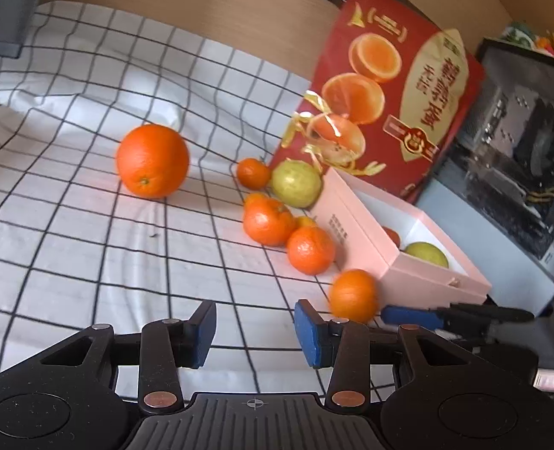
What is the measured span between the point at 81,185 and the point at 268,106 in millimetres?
322

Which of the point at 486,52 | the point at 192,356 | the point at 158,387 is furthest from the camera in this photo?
the point at 486,52

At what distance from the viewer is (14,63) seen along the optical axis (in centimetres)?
27.1

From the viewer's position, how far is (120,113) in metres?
0.337

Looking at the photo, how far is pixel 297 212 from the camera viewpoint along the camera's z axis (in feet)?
1.395

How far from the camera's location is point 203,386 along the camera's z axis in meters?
0.155

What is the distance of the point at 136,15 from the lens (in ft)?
1.139

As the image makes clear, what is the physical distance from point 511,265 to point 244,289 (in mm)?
385

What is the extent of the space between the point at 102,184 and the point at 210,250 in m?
0.124

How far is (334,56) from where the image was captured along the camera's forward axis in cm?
40.0

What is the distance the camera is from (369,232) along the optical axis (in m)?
0.318

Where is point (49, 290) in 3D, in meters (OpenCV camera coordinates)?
(-0.134, 0.039, 0.151)

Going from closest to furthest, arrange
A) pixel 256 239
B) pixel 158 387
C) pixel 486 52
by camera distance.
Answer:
pixel 158 387
pixel 256 239
pixel 486 52

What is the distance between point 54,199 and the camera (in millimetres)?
217

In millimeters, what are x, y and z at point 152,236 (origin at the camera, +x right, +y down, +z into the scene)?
(-100, 9, 244)

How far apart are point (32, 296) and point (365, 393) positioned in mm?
178

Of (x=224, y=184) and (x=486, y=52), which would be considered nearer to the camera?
(x=224, y=184)

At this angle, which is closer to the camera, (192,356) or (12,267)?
(192,356)

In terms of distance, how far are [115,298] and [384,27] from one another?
0.467 m

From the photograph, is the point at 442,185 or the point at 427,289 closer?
the point at 427,289

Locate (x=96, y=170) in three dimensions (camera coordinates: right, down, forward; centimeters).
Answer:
(-18.3, -5.7, 28.5)

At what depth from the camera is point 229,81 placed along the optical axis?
44.3 centimetres

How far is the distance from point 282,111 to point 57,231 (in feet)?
1.285
